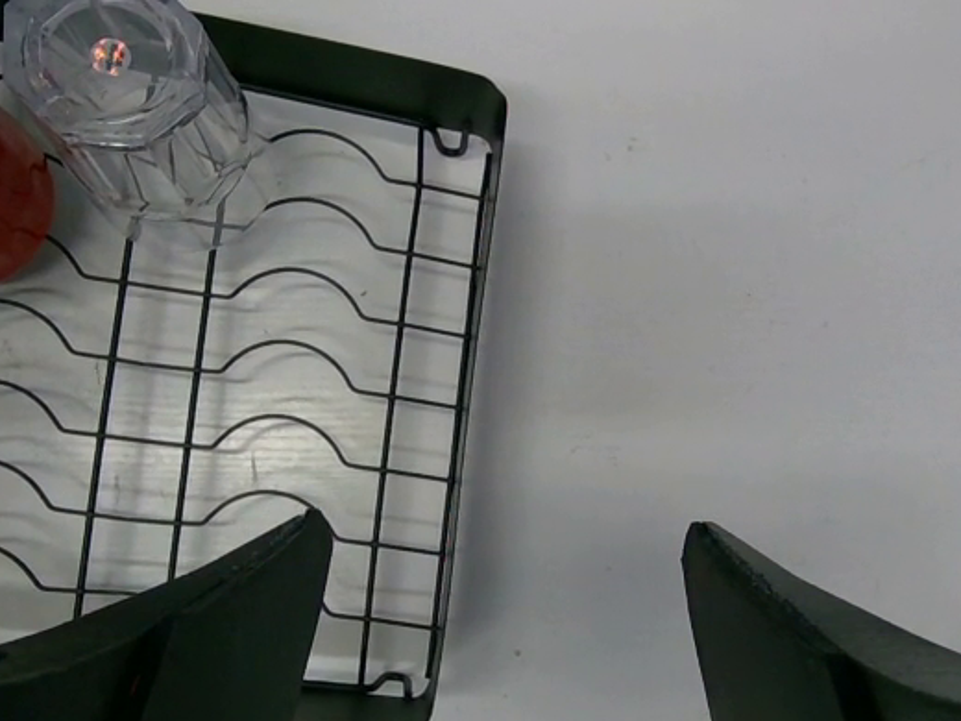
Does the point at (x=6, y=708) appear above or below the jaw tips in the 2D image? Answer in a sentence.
In the 2D image, the point at (x=6, y=708) is below the jaw tips.
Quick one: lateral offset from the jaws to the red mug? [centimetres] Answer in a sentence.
Relative to the jaws, the side-to-side position of the red mug is 21 cm left.
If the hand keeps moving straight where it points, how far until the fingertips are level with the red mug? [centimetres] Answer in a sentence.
Measured along the approach axis, the fingertips are short of the red mug by 18 cm.
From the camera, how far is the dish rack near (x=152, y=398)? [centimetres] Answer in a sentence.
Looking through the camera, the dish rack is about 33 cm away.
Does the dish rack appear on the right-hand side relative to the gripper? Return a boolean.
False
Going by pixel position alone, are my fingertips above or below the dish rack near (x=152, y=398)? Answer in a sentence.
In the 2D image, the fingertips are below the dish rack near (x=152, y=398).
